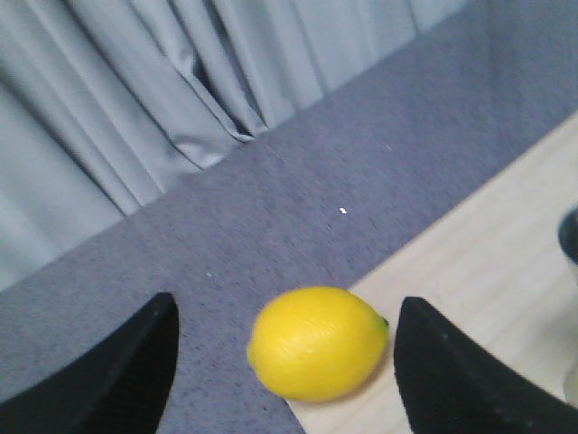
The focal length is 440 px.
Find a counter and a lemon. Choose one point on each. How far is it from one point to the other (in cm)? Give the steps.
Counter: pixel (272, 217), depth ≈ 49.1 cm
Lemon: pixel (318, 343), depth ≈ 25.7 cm
Gap in the image plane ≈ 7.2 cm
Depth gap = 49.1 − 25.7 = 23.4 cm
Straight-line distance = √(gap in the image plane² + depth gap²) = √(7.2² + 23.4²) = 24.5 cm
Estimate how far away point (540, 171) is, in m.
0.383
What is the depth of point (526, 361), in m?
0.267
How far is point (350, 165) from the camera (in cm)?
51.9
